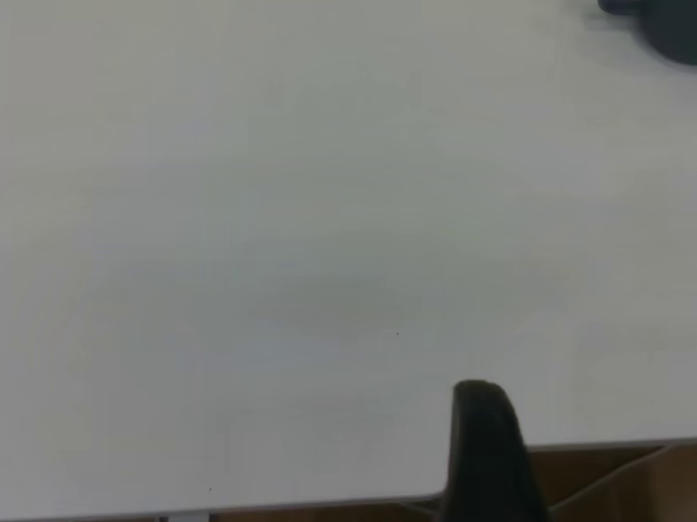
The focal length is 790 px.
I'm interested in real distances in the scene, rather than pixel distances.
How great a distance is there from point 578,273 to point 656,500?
39.75 inches

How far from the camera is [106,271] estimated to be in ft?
1.63

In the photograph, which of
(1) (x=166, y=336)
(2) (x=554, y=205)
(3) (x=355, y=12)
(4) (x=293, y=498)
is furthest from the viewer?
(3) (x=355, y=12)

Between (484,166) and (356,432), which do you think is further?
(484,166)

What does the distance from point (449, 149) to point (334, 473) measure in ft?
0.75

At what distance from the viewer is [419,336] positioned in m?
0.48

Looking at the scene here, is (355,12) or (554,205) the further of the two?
(355,12)

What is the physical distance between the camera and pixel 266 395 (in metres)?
0.46

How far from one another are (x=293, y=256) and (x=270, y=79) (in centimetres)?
14.2

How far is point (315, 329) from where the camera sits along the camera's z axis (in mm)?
481

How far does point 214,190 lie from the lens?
52.2cm

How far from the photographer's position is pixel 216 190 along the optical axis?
52.2 centimetres

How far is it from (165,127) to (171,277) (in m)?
0.11

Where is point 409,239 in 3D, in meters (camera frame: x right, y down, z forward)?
(0.039, -0.014, 0.507)

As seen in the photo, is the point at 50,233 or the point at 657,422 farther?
the point at 50,233

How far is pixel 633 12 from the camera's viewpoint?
56.9cm

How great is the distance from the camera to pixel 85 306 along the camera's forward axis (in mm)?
486

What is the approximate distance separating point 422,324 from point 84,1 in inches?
13.87

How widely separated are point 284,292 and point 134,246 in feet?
0.34

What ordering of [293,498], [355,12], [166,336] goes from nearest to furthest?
1. [293,498]
2. [166,336]
3. [355,12]

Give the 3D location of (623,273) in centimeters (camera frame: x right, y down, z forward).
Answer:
(17.2, 0.8, 49.7)

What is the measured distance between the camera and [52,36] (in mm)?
576

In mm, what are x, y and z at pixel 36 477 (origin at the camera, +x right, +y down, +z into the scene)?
(-173, 121, 443)
